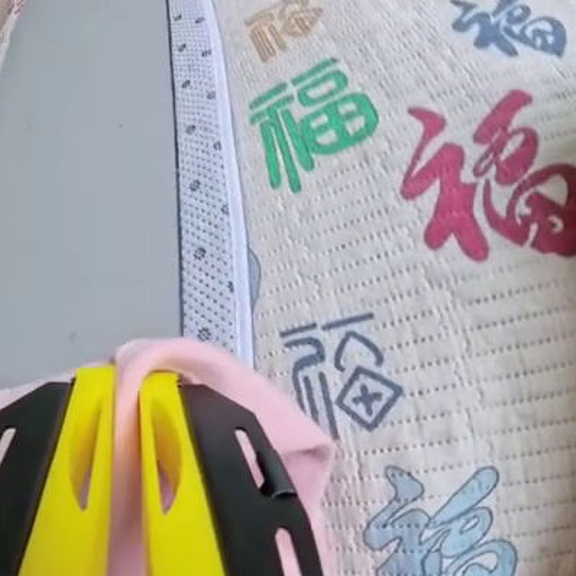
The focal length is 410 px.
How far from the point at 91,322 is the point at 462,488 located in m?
0.289

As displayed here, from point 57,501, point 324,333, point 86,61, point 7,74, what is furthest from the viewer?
point 7,74

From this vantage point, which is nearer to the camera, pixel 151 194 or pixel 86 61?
pixel 151 194

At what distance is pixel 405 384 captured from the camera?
0.220 m

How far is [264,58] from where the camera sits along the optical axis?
1.127 feet

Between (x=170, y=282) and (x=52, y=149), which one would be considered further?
(x=52, y=149)

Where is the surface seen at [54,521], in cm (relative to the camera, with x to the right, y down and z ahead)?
(-4.0, 4.1, 5.6)

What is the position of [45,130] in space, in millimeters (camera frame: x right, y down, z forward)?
(-295, -223, 463)

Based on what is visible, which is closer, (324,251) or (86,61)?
(324,251)

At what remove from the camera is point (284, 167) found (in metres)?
0.299

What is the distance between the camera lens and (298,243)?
0.901 feet

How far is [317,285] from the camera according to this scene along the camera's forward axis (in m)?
0.260

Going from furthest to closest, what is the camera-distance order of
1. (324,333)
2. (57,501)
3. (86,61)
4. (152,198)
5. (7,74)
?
(7,74) > (86,61) > (152,198) > (324,333) > (57,501)

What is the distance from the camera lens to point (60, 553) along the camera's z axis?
51 mm

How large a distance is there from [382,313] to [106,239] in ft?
0.779

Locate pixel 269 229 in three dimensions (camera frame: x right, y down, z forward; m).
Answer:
(-0.011, -0.040, 0.288)

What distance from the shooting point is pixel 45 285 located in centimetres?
35.1

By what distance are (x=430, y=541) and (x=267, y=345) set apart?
0.148 m

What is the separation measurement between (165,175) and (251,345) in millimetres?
168

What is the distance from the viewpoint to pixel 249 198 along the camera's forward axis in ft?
0.995

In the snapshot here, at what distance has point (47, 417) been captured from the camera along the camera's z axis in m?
0.079

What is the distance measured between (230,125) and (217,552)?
1.065ft

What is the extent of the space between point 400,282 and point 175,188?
0.622 ft
